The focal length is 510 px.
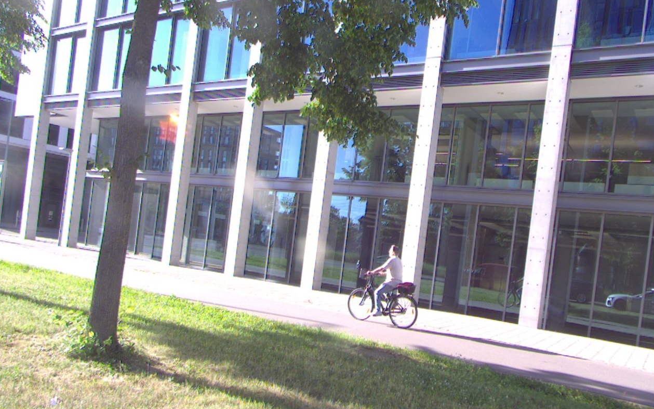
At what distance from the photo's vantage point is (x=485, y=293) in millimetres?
27204

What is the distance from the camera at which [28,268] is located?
14820mm

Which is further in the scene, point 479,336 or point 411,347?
point 479,336

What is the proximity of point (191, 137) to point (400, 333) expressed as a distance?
1503cm

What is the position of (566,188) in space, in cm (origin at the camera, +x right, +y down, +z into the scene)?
(778, -52, 1614)

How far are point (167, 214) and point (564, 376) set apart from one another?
58.6 ft

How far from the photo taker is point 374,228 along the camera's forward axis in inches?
800

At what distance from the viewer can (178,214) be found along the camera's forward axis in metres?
22.0

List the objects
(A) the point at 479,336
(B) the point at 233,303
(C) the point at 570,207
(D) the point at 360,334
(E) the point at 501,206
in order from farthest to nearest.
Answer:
(E) the point at 501,206 → (C) the point at 570,207 → (B) the point at 233,303 → (A) the point at 479,336 → (D) the point at 360,334

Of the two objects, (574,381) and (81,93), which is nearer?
(574,381)

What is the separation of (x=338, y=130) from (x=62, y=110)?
26.2m

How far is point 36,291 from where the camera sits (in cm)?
957

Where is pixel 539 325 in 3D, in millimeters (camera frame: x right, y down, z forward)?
(5653, 3055, 12951)

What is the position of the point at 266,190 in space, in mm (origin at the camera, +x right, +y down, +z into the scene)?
(-2455, -540, 21809)

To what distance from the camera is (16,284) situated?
10.4 metres

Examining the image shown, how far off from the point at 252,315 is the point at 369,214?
10.5 metres

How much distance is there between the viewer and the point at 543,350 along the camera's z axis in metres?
9.81

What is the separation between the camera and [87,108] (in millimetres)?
27101

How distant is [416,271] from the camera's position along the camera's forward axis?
15.2 metres

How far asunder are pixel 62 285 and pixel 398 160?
21.9 m

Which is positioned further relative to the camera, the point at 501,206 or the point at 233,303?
the point at 501,206

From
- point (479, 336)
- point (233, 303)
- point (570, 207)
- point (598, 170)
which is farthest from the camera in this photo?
point (598, 170)

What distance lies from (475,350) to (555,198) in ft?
19.7
